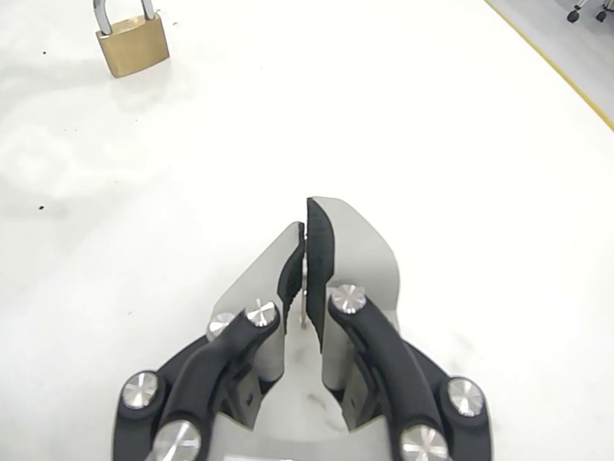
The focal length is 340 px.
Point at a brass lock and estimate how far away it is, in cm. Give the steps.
Location: (133, 45)
Edges: (96, 34), (154, 11)
Size in the image = √((154 − 96)² + (34 − 11)²) = 62 px
Real size ≈ 4.4 cm
Distance from the camera = focal length × real size / size in the image = 340 × 4.4 / 62 = 24.1 cm
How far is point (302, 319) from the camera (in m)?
0.17
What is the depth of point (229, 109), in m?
0.24
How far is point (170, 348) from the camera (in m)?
0.16
